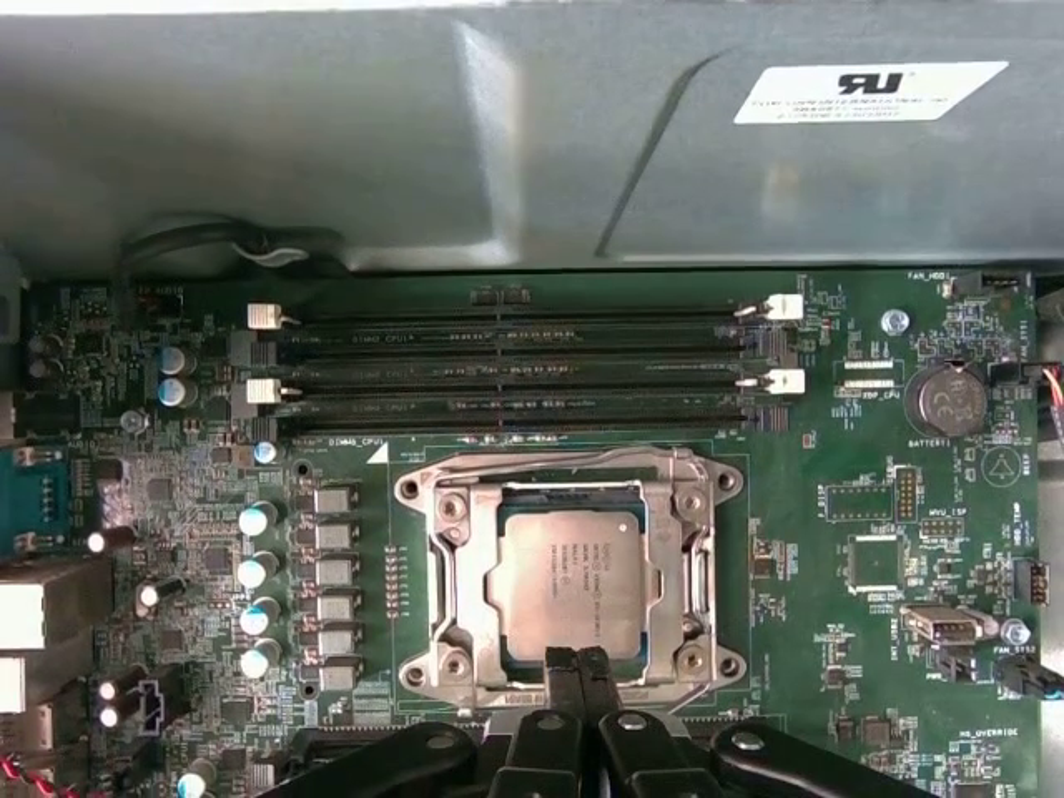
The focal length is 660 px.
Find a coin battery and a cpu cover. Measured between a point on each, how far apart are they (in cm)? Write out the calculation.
Coin battery: at (951, 401), depth: about 19.2 cm
Cpu cover: at (469, 582), depth: about 18.9 cm
Offset across the image: about 15.0 cm
Depth offset = 19.2 - 18.9 = 0.3 cm
Total distance = sqrt(offset across the image^2 + depth offset^2) = sqrt(15.0^2 + 0.3^2) = 15.0 cm
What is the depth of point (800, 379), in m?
0.179
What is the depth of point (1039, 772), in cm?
19.9
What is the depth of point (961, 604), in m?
0.198
